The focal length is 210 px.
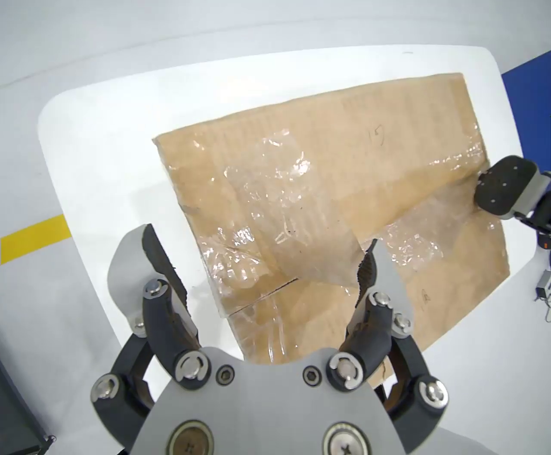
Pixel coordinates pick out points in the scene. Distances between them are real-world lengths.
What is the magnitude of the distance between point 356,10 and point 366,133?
1697 millimetres

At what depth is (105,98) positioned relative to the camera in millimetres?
248

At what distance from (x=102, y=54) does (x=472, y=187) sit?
131.1 centimetres

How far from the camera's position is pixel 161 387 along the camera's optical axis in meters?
0.259

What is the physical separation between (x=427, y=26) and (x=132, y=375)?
2.362 metres

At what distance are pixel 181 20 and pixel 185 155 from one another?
1.265 m

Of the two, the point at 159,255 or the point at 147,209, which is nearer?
the point at 159,255

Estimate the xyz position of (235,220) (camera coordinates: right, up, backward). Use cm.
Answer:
(-2.1, 0.7, -13.3)

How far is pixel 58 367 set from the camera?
0.795 m

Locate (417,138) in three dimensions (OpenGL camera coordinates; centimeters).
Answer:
(13.5, 8.5, -17.9)

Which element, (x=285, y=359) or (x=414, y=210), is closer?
(x=285, y=359)

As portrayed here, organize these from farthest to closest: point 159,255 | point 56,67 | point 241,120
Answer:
point 56,67, point 241,120, point 159,255

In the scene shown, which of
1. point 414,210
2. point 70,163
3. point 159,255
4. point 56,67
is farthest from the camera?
point 56,67

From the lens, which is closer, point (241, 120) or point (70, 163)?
point (241, 120)

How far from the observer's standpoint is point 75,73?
2.537ft

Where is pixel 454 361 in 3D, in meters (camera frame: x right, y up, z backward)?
(0.413, -0.285, -0.420)

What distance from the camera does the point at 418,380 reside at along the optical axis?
6.7 centimetres

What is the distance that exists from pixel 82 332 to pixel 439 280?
3.968 ft

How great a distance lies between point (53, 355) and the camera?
792 millimetres

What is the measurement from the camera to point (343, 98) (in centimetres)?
15.6

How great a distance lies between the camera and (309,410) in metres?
0.050

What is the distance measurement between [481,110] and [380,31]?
1.257 metres

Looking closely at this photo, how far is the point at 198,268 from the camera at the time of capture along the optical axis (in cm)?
27.9
